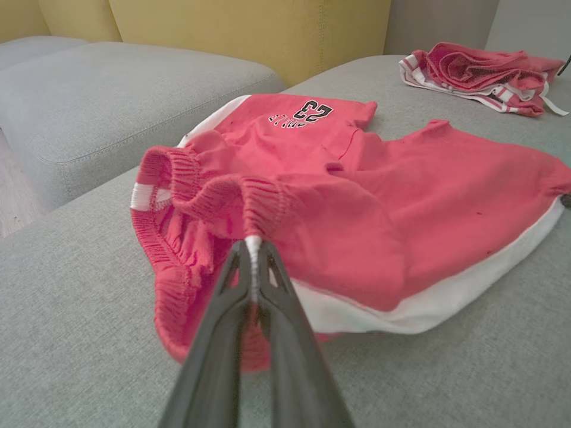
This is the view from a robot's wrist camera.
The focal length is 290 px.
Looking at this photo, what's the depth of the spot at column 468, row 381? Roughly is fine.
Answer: It's 14 cm away.
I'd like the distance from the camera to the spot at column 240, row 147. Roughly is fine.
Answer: Close to 30 cm.
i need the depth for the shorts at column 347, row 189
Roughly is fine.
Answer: Around 14 cm.
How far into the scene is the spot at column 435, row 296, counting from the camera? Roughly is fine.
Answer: Roughly 16 cm.
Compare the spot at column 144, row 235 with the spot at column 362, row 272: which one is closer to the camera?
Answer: That's the spot at column 362, row 272.
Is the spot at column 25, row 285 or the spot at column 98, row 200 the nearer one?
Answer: The spot at column 25, row 285 is closer to the camera.
